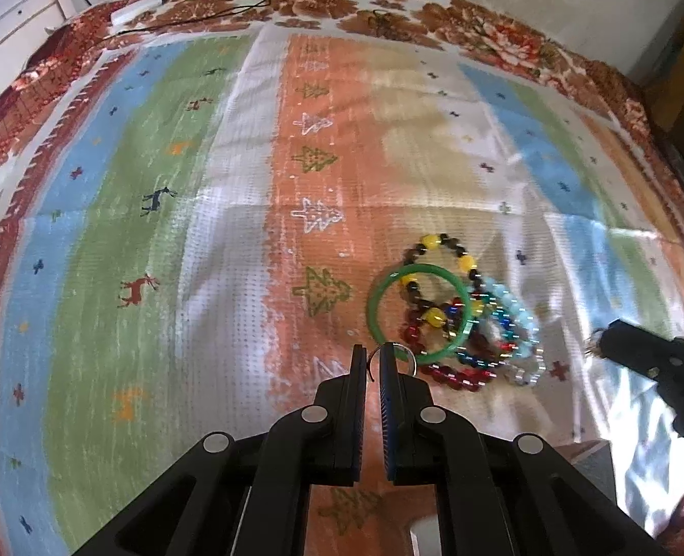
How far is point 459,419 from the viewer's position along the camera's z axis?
0.073 meters

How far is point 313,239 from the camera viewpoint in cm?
24.4

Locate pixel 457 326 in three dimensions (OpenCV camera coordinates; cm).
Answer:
(7.9, 3.4, 20.5)

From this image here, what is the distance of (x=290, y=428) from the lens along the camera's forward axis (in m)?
0.072

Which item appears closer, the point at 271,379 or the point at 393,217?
the point at 271,379

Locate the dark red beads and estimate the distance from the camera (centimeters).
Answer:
(460, 376), 20.4 centimeters

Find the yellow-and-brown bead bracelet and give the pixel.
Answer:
(467, 263)

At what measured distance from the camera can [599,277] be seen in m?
0.272

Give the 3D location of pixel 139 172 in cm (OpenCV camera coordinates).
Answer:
(-19.9, -10.1, 24.7)

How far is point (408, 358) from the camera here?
0.679ft

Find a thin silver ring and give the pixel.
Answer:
(396, 354)

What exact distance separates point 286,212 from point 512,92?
52.6 cm

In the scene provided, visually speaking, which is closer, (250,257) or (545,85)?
(250,257)

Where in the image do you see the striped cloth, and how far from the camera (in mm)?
(173, 227), 225 mm

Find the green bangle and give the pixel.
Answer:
[419, 317]

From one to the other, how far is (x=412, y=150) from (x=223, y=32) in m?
0.447

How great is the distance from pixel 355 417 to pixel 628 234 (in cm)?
51.3

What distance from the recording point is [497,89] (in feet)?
1.488

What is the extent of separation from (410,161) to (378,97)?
0.417 feet

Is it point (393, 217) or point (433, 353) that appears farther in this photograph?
point (393, 217)

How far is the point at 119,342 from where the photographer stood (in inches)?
7.01

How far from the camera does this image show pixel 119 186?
0.778ft
